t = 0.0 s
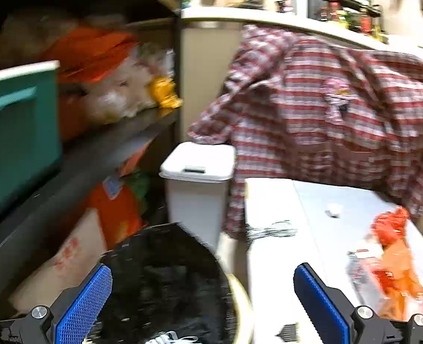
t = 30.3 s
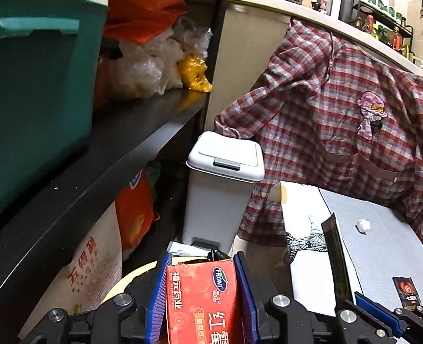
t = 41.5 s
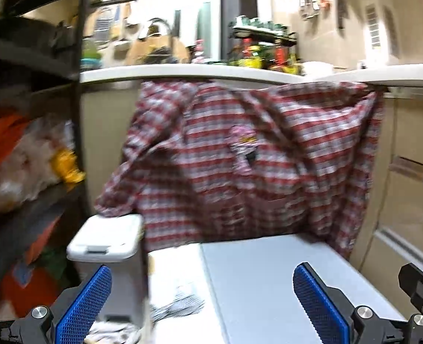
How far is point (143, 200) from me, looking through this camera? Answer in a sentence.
Point (143, 200) sits about 71.4 centimetres away.
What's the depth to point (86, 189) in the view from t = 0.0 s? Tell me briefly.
About 30.6 centimetres.
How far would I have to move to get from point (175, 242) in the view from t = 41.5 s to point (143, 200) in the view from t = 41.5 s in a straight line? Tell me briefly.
Roughly 19.1 centimetres.
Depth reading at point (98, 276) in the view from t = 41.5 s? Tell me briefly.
9.0 centimetres from the camera.
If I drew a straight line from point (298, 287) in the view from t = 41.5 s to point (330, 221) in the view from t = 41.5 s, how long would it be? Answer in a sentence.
I get 60.6 centimetres.
